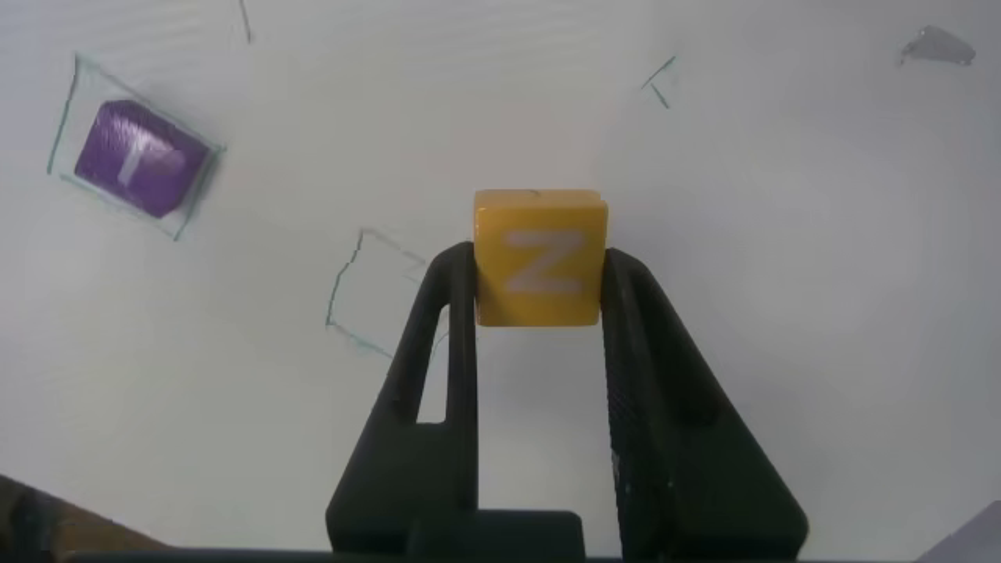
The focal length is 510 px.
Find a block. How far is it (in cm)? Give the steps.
Location: (540, 227)
Opposite edges: (540, 191), (540, 326)
Size in the image = 326 - 191 = 135 px
True size ≈ 3.2 cm
Depth = focal length · true size / size in the image = 510 · 3.2 / 135 = 12.1 cm
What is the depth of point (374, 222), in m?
0.202
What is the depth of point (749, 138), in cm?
19.8
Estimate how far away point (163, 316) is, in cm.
21.2
